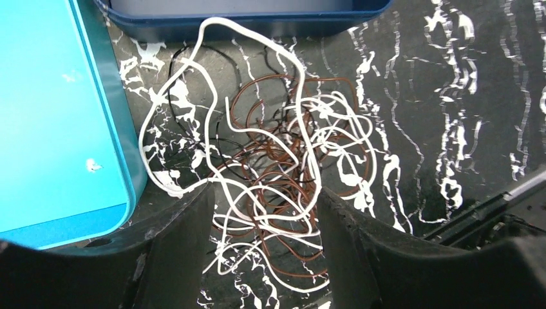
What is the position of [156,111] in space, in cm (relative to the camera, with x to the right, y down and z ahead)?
(-8.4, -3.5, 20.9)

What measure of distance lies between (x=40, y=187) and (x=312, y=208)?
0.706 feet

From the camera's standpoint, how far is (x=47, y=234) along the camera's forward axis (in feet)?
0.565

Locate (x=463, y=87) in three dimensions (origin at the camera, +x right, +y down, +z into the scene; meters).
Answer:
(0.199, -0.071, 0.280)

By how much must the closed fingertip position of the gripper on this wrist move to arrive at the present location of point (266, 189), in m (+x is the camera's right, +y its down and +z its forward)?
(0.001, 0.011, 0.096)

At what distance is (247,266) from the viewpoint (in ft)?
0.844

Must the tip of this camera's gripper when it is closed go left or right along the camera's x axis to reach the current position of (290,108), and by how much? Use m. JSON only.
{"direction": "right", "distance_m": 0.021}

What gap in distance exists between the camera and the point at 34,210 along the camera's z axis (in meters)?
0.199

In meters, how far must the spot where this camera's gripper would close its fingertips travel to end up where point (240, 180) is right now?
0.091

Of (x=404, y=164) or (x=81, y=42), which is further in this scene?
(x=404, y=164)

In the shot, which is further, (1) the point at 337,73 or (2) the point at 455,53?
(2) the point at 455,53

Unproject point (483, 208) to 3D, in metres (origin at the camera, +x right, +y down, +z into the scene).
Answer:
(0.251, 0.060, 0.321)

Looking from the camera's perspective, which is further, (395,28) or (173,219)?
(395,28)

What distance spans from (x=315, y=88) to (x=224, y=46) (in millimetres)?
82

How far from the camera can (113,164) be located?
0.677ft

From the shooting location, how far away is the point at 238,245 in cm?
25.0

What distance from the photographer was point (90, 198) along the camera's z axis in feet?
0.677

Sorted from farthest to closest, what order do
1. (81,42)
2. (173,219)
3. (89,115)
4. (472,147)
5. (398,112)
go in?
(472,147) > (398,112) > (89,115) > (81,42) > (173,219)

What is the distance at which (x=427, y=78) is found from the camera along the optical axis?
266 mm

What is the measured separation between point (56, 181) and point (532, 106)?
47.0 cm

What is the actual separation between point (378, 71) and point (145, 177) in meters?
0.218

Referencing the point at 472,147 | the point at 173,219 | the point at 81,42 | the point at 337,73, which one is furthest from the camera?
the point at 472,147

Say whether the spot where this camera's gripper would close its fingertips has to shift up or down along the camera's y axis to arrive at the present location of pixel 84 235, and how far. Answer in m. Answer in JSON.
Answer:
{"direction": "down", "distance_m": 0.028}

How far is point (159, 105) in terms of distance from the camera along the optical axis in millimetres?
209

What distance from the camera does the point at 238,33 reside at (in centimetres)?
20.2

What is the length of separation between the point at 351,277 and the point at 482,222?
32.8cm

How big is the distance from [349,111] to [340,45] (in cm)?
5.7
